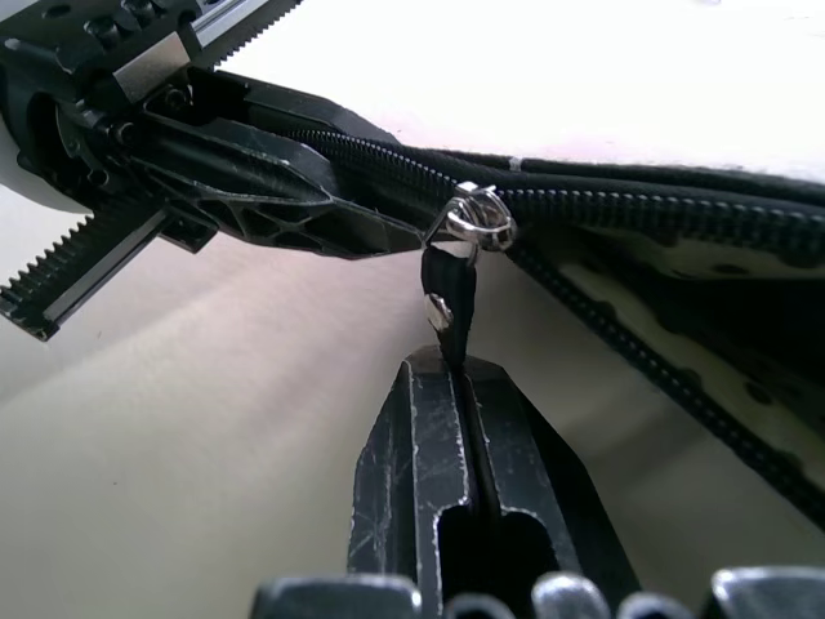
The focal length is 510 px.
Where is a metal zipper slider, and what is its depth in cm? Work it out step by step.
Location: (477, 217)
Edges: (449, 201), (516, 229)
Size in pixels = sqrt((516 - 449)^2 + (229 - 201)^2) = 73 px
Real size: about 1.0 cm
Distance from the camera = focal length * real size / size in pixels = 510 * 1.0 / 73 = 7.0 cm
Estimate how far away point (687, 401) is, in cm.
7.3
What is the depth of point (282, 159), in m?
0.10
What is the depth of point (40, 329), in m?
0.11
